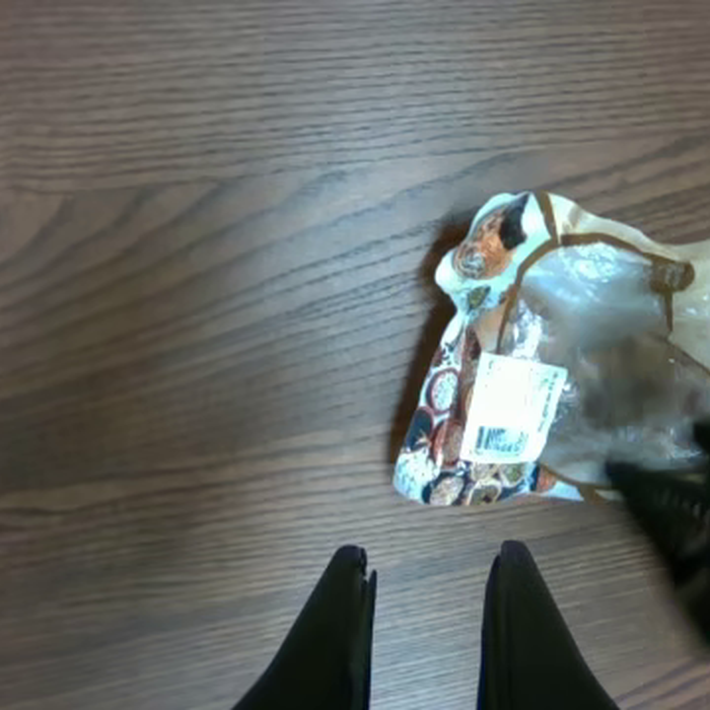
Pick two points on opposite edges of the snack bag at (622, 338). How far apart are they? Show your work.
Physical size: about 13.5 cm
Edges: (592, 496), (642, 233)
Apparent size = sqrt((642 - 592)^2 + (496 - 233)^2) = 268 px
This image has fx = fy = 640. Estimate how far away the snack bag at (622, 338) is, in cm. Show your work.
Depth = focal length * physical size / apparent size = 640 * 13.5 / 268 = 32.2 cm
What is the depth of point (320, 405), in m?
0.30
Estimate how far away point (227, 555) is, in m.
0.30
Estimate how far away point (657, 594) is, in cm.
34.9
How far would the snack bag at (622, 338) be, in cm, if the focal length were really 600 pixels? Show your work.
Depth = focal length * physical size / apparent size = 600 * 13.5 / 268 = 30.2 cm
